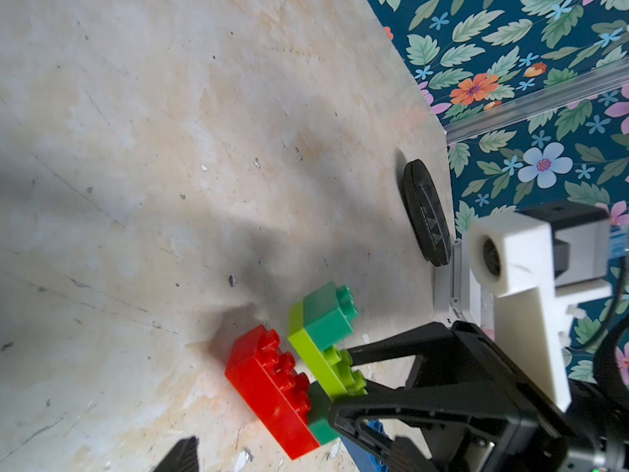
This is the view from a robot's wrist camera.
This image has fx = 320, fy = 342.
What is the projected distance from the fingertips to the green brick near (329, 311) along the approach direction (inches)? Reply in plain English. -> Moving straight along its axis, the tool tip reaches the level of the green brick near (329, 311) after 2.5 in.
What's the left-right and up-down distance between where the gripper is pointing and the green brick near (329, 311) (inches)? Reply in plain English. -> Depth aside, aligning with the green brick near (329, 311) needs a move of 0.5 in right and 0.1 in up.
